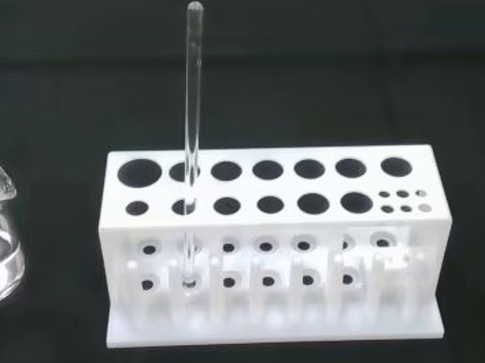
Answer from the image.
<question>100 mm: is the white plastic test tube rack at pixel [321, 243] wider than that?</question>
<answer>yep</answer>
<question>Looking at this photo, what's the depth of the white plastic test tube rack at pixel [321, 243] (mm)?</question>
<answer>~551 mm</answer>
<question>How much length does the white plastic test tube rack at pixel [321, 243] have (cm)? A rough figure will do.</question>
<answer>~22 cm</answer>
